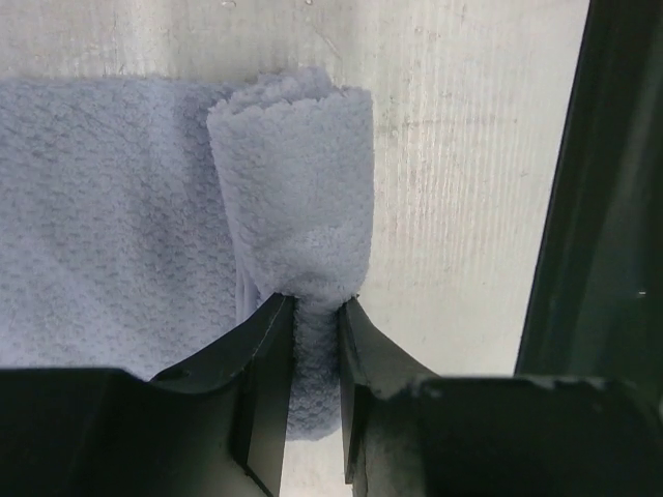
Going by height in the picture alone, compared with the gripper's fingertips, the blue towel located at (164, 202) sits higher.
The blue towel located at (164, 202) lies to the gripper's left.
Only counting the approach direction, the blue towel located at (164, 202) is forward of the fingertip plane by 0.9 inches.
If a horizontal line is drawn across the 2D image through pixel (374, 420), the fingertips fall above it.
